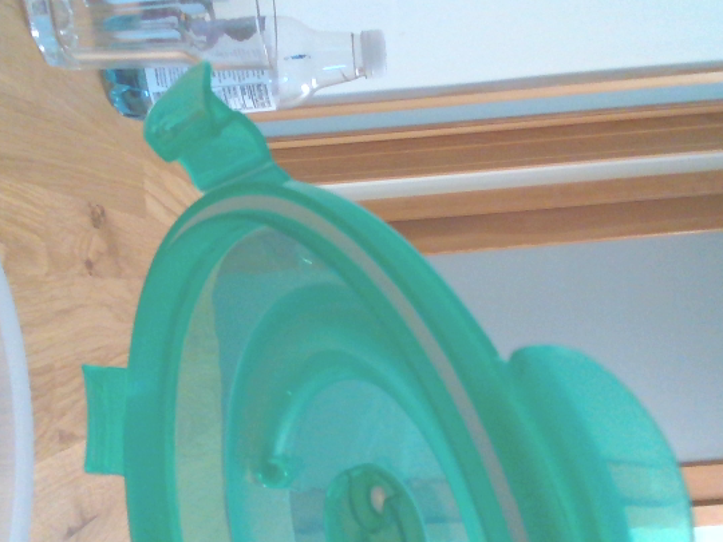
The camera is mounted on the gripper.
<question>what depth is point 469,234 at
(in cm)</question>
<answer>247.7cm</answer>
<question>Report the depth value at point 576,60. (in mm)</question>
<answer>1178mm</answer>
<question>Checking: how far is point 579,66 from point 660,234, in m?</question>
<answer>1.177m</answer>
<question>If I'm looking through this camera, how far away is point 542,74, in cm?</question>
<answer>121.3cm</answer>
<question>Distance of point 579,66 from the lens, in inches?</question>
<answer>47.0in</answer>
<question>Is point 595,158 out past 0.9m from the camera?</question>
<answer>yes</answer>
